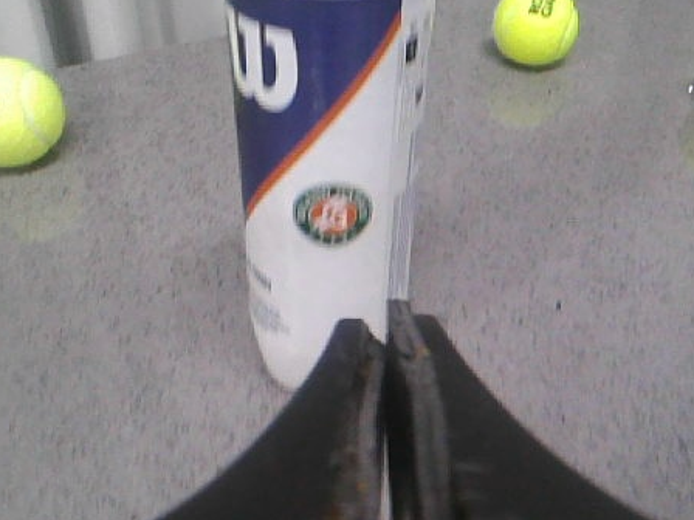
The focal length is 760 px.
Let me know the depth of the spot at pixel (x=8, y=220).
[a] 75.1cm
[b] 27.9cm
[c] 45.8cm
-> c
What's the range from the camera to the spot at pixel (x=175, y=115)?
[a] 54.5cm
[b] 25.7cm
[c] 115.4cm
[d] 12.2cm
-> a
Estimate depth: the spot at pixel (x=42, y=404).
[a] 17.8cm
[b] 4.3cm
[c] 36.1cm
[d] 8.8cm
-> c
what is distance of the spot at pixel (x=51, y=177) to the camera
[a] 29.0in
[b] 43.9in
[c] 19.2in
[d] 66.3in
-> c
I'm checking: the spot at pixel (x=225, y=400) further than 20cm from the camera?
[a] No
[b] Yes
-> b
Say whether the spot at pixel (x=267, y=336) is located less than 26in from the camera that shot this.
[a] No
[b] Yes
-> b
